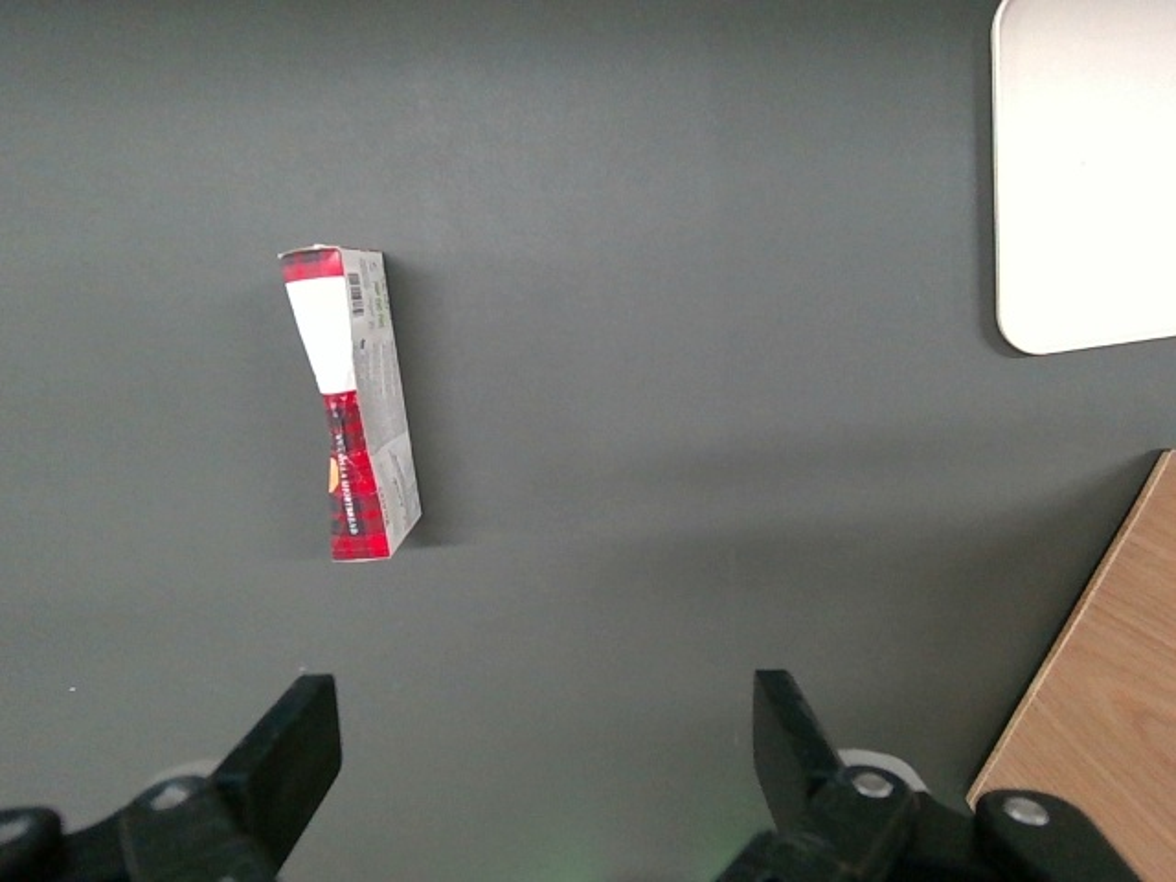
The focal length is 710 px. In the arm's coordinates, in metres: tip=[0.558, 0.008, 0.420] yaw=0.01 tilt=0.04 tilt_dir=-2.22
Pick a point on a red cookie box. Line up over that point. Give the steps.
Red cookie box: at (351, 401)
Going straight down, the gripper lands at: (587, 413)
Error right in the image ≈ -0.152 m
Error up in the image ≈ 0.025 m
Image right, in the arm's axes = (cos(yaw), sin(yaw)) = (cos(0.01), sin(0.01)) = (1.000, 0.010)
Image up, in the arm's axes = (-sin(yaw), cos(yaw)) = (-0.010, 1.000)
Move = error right * image right + error up * image up = -0.152 * (1.000, 0.010) + 0.025 * (-0.010, 1.000) = (-0.152, 0.023) m
Goal = tip + move = (0.558, 0.008) + (-0.152, 0.023) = (0.406, 0.031) m
Length of the move = sqrt((-0.152)^2 + 0.023^2) = 0.154 m
Lined up before the move (within 0.02 m)? 0.154 >= 0.02, so no
